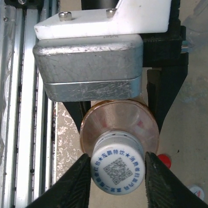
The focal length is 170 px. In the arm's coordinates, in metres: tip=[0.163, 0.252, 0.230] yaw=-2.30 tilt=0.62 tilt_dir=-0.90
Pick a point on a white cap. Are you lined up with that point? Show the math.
White cap: pixel (117, 168)
Where the gripper would land if lowered vertically: (117, 160)
Offset right in the image ≈ -0.001 m
Offset up in the image ≈ -0.001 m
Image right, in the arm's axes = (cos(yaw), sin(yaw)) = (cos(-2.30), sin(-2.30)) = (-0.666, -0.746)
Image up, in the arm's axes = (-sin(yaw), cos(yaw)) = (0.746, -0.666)
Move = offset right × image right + offset up × image up = -0.001 × (-0.666, -0.746) + (-0.001) × (0.746, -0.666) = (0.000, 0.001) m
Target = tip + move = (0.163, 0.252) + (0.000, 0.001) = (0.163, 0.253) m
Distance to move = √(0.000² + 0.001²) = 0.001 m
Lined up (within 0.02 m)? 0.001 < 0.02, so yes
